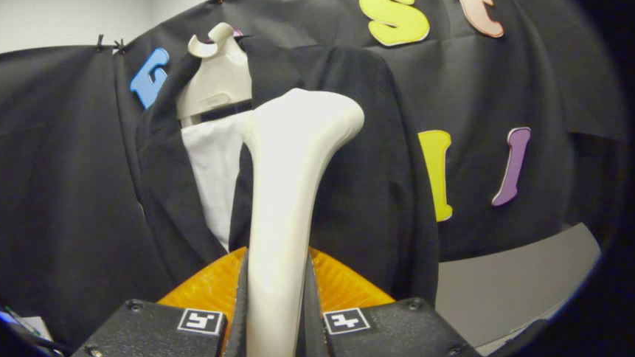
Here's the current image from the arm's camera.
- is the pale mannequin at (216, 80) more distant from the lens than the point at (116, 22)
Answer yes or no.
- No
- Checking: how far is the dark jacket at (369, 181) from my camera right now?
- The camera is 23.2 centimetres from the dark jacket at (369, 181).
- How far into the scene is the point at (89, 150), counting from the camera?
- It's about 57.9 centimetres away.
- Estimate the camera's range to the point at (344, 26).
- Somewhere near 55.8 centimetres.
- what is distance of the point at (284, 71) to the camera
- I'd estimate 23.2 centimetres.
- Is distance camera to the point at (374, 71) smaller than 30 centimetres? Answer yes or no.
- Yes
